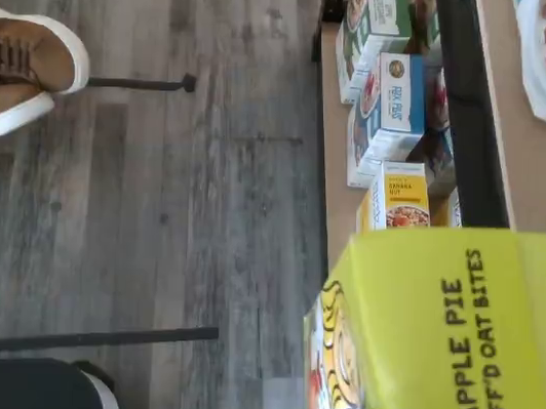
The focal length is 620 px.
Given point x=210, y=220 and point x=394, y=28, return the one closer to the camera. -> Point x=394, y=28
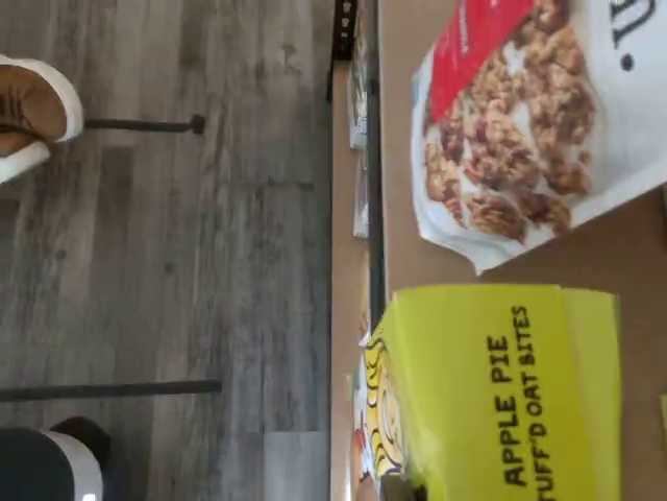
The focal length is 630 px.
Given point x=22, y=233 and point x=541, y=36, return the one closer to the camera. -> Point x=541, y=36
